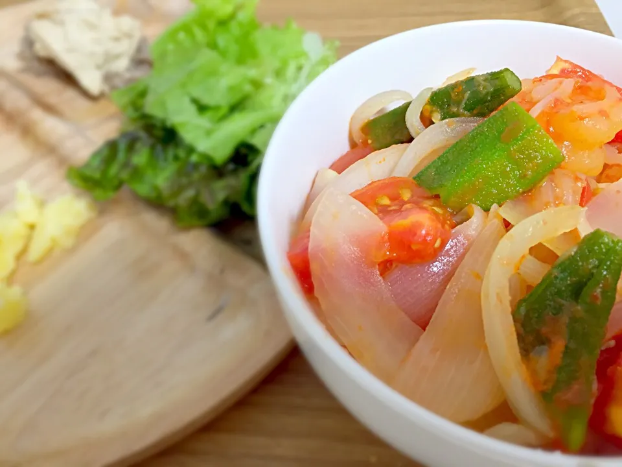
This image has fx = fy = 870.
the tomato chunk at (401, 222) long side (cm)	4.0
